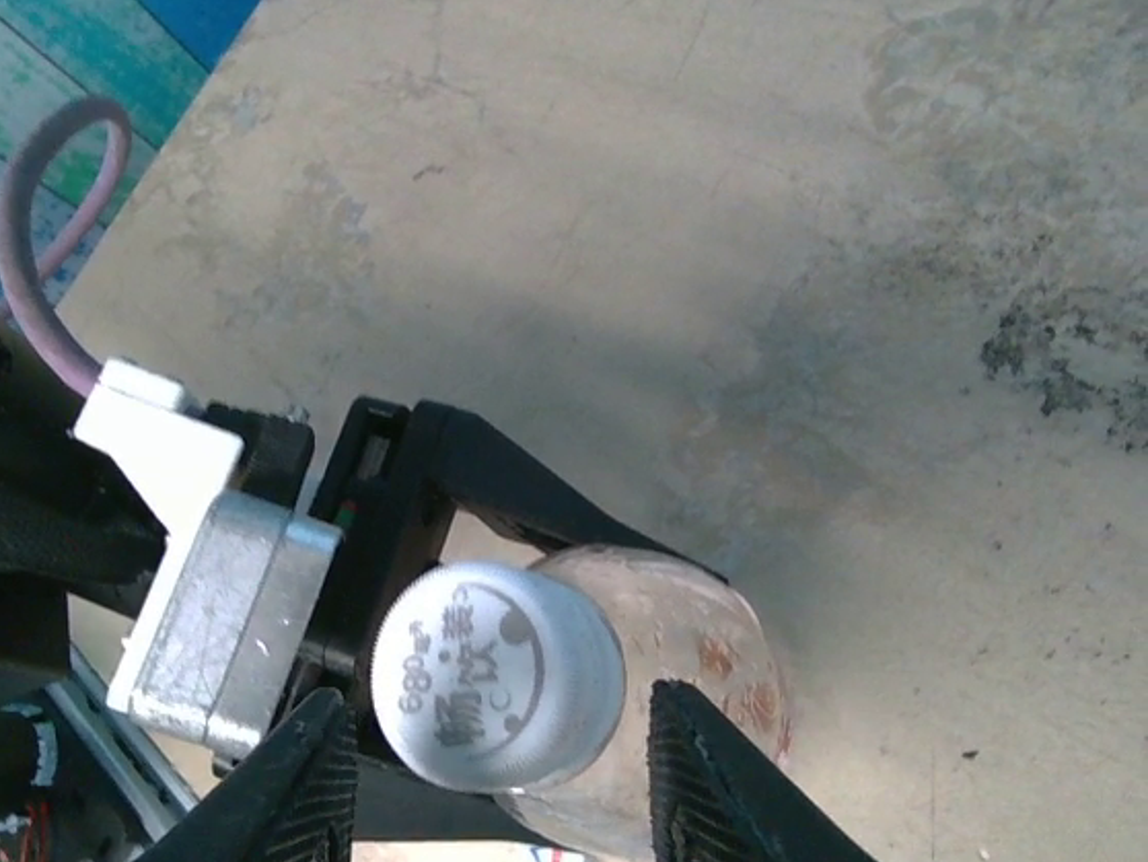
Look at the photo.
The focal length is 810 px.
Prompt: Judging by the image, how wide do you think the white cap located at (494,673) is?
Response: 1.4 inches

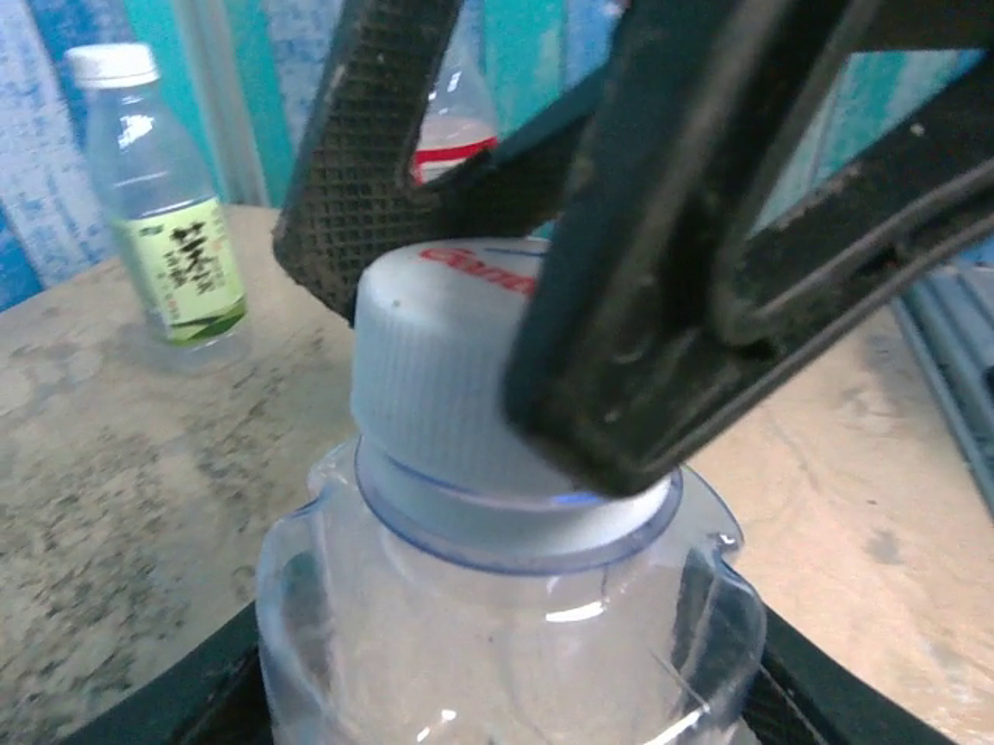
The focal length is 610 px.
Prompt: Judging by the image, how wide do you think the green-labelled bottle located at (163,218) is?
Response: 2.4 inches

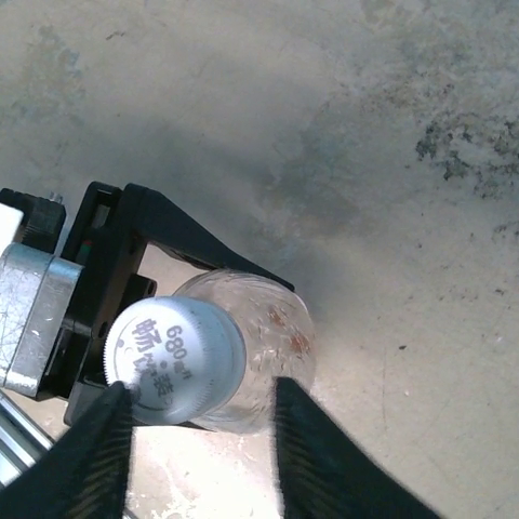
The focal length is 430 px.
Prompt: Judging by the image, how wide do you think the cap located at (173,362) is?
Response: 1.4 inches

